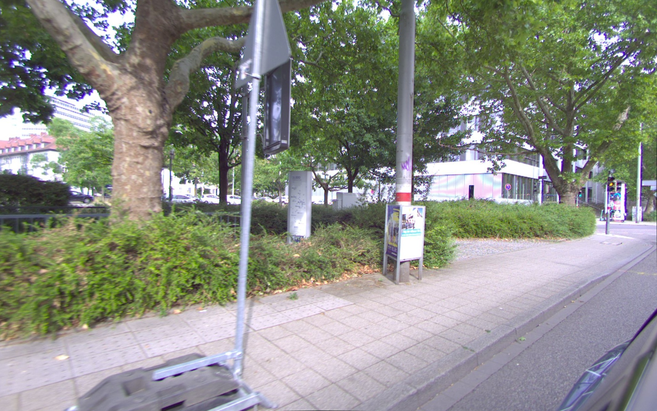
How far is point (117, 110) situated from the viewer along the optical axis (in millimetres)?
4098

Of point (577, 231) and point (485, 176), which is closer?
point (577, 231)

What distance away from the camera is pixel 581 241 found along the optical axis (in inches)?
535

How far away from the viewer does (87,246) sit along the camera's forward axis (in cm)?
348

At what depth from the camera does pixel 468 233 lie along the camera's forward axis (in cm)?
1374

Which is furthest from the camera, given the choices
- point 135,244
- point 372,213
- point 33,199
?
point 33,199

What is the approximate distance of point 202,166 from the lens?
2665 centimetres

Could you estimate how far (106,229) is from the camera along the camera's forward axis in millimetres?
3754

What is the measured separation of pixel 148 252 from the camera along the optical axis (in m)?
3.80

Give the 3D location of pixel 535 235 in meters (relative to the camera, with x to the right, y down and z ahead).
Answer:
(8.82, 1.35, 14.18)

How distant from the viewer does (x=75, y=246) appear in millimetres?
3669

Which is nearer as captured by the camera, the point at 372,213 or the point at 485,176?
the point at 372,213

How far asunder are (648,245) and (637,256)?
452 centimetres

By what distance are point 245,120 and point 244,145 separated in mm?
488

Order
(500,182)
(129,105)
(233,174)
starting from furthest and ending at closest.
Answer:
(233,174), (500,182), (129,105)

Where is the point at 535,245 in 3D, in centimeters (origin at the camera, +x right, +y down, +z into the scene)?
(733, 146, 1178)

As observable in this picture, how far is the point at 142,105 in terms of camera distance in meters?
4.16

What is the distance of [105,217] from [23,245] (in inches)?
28.2

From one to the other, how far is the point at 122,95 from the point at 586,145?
73.3 ft

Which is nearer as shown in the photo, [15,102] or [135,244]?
[135,244]

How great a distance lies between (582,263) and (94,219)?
33.3 ft

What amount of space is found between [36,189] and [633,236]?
24.3 metres

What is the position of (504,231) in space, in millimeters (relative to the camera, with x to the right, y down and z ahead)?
(7367, 1166, 13854)
